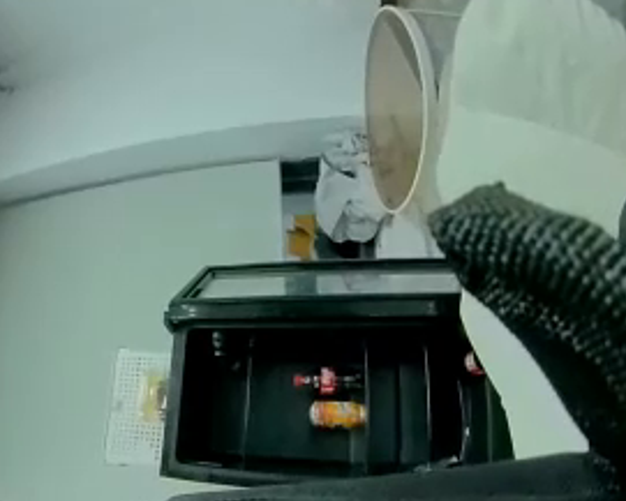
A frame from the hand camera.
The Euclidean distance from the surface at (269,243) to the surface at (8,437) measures 61.1 inches.
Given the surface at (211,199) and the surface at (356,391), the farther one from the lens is the surface at (211,199).
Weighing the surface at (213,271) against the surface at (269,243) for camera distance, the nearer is the surface at (213,271).
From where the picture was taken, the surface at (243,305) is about 29.4 inches away.
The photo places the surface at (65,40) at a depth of 73.7 inches.
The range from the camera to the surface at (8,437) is 39.7 inches.
